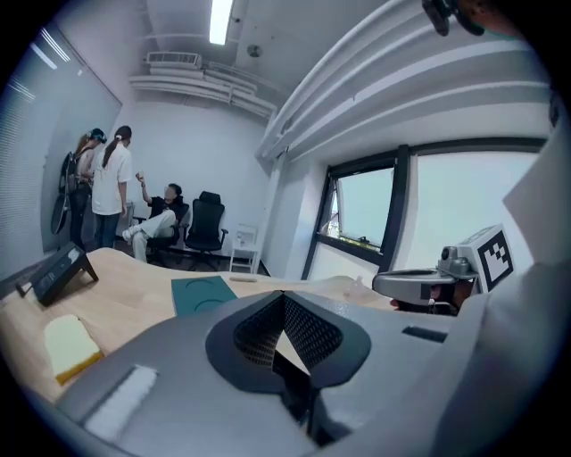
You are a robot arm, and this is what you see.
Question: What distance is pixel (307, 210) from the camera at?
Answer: 162 centimeters.

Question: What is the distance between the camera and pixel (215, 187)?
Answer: 215 centimeters.

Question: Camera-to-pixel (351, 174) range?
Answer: 133 centimeters.

